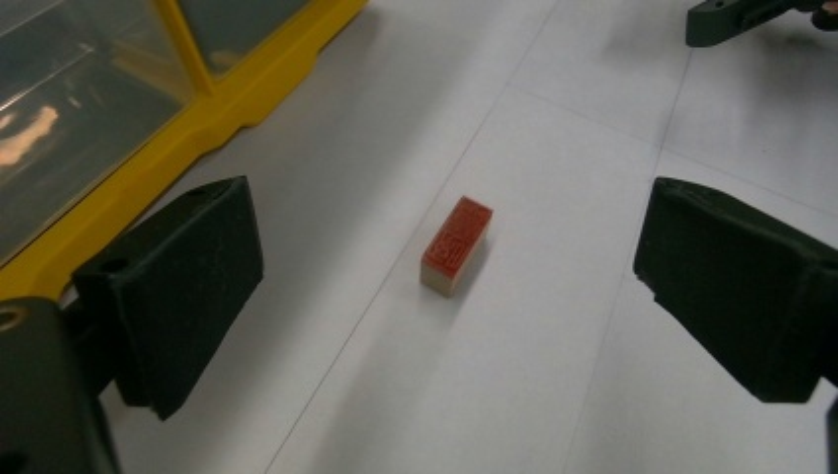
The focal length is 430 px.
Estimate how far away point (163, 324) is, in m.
0.066
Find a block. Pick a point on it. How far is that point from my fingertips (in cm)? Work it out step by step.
Where the fingertips would meet: pixel (438, 218), depth ≈ 10.8 cm
Block: pixel (455, 245), depth ≈ 17.0 cm
Ahead = object depth - fingertip depth = 17.0 - 10.8 = 6.2 cm
Right of the fingertips ≈ 1.0 cm
Down from the fingertips ≈ 0.8 cm
Total distance = sqrt(ahead^2 + right^2 + down^2) = sqrt(6.2^2 + 1.0^2 + 0.8^2) = 6.3 cm
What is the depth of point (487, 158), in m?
0.223
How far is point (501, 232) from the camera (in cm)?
20.1
